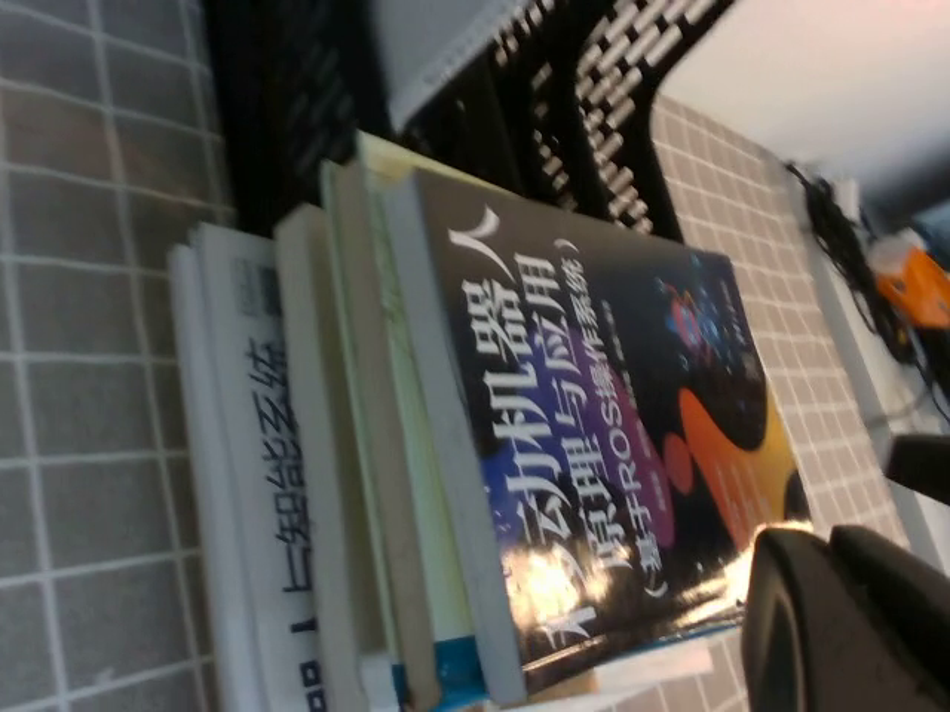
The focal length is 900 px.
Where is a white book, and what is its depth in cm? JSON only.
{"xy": [242, 340], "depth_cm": 35.8}
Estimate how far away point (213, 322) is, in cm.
35.6
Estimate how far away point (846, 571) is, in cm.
9.7
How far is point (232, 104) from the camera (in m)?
0.464
